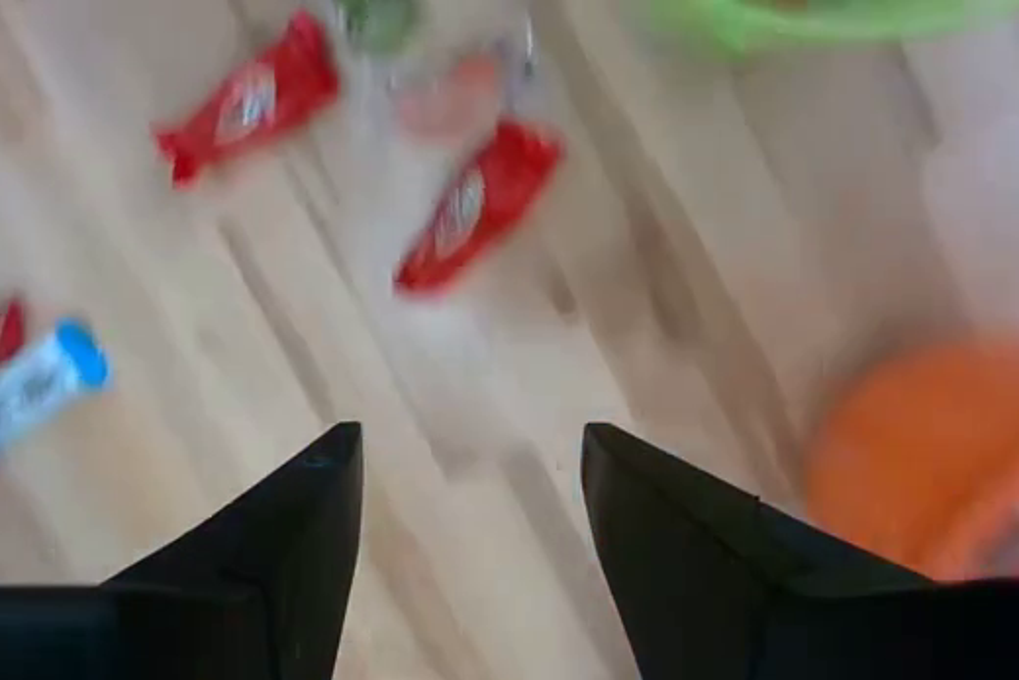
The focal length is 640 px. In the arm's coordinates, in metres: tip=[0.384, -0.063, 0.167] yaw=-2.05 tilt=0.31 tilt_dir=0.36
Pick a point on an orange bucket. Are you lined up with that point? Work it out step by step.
Orange bucket: pixel (933, 451)
Where the gripper would land: (545, 333)
Offset right in the picture ≈ 0.108 m
Offset up in the picture ≈ -0.016 m
Picture right, in the arm's axes = (cos(yaw), sin(yaw)) = (cos(-2.05), sin(-2.05)) = (-0.461, -0.887)
Picture up, in the arm's axes = (-sin(yaw), cos(yaw)) = (0.887, -0.461)
Move = offset right × picture right + offset up × picture up = 0.108 × (-0.461, -0.887) + (-0.016) × (0.887, -0.461) = (-0.064, -0.088) m
Goal = tip + move = (0.384, -0.063) + (-0.064, -0.088) = (0.320, -0.151) m
Length of the move = √((-0.064)² + (-0.088)²) = 0.109 m
Lined up (within 0.02 m)? 0.109 ≥ 0.02, so no
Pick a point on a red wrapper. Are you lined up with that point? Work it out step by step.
Red wrapper: pixel (271, 95)
Where the gripper would land: (545, 333)
Offset right in the picture ≈ -0.113 m
Offset up in the picture ≈ 0.099 m
Picture right, in the arm's axes = (cos(yaw), sin(yaw)) = (cos(-2.05), sin(-2.05)) = (-0.461, -0.887)
Picture up, in the arm's axes = (-sin(yaw), cos(yaw)) = (0.887, -0.461)
Move = offset right × picture right + offset up × picture up = -0.113 × (-0.461, -0.887) + 0.099 × (0.887, -0.461) = (0.140, 0.055) m
Goal = tip + move = (0.384, -0.063) + (0.140, 0.055) = (0.524, -0.008) m
Length of the move = √(0.140² + 0.055²) = 0.150 m
Lined up (within 0.02 m)? 0.150 ≥ 0.02, so no
